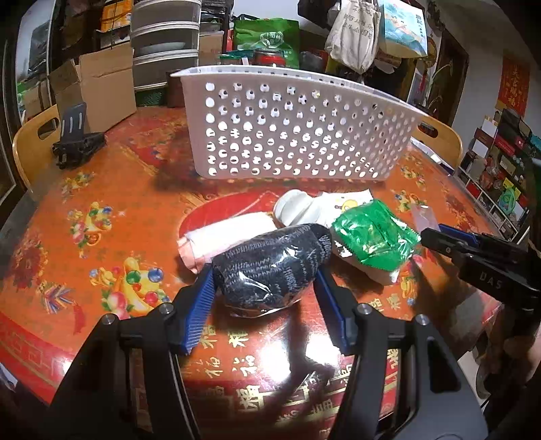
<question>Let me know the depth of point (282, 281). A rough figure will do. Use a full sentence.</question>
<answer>From where the picture was taken, point (282, 281) is about 99 millimeters away.</answer>
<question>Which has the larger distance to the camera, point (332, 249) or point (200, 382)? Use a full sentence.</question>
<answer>Of the two, point (332, 249) and point (200, 382), the farther is point (332, 249).</answer>
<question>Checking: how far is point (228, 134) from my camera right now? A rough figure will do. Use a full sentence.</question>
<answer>The distance from the camera to point (228, 134) comes out to 186 millimeters.</answer>
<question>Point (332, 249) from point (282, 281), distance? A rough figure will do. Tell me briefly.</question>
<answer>The Euclidean distance from point (332, 249) to point (282, 281) measures 75 millimeters.</answer>
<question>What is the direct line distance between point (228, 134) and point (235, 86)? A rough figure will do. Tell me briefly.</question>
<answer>Between point (228, 134) and point (235, 86), the distance is 49 millimeters.</answer>
